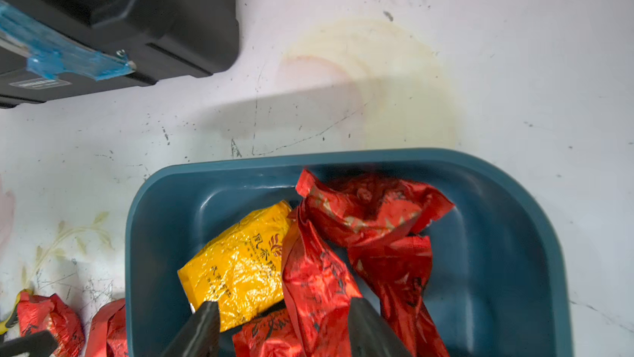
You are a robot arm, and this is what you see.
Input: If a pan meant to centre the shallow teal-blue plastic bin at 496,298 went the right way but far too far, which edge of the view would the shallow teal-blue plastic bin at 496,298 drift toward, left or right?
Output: left
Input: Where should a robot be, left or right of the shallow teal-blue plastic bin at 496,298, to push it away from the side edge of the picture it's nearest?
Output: right
